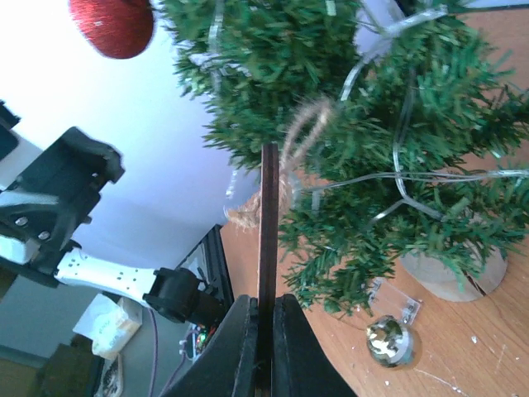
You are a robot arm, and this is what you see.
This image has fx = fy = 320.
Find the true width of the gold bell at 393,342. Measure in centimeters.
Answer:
4.0 cm
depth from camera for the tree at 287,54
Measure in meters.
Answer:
0.162 m
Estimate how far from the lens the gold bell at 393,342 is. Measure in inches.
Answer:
8.9 in
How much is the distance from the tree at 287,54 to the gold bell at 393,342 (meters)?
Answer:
0.202 m
